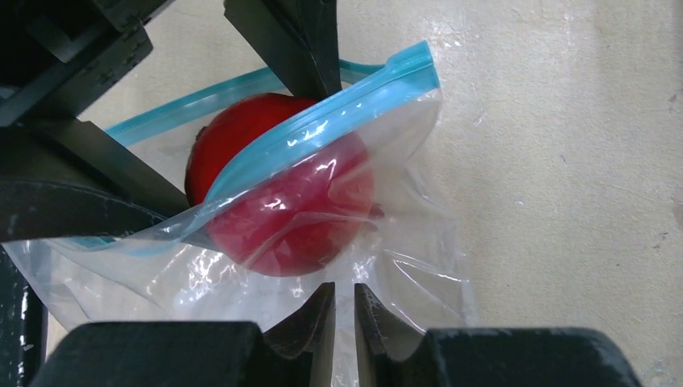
Which of the point at 202,110 and the point at 634,268 is the camera farther from? the point at 202,110
Please tell me whether the point at 403,340 or the point at 535,172 is farther from the camera. the point at 535,172
Is it more than 8.8 cm from the camera to the point at 584,322? Reply YES or NO. YES
What's the camera depth reading for the point at 375,285? No need to be exact. 19 cm
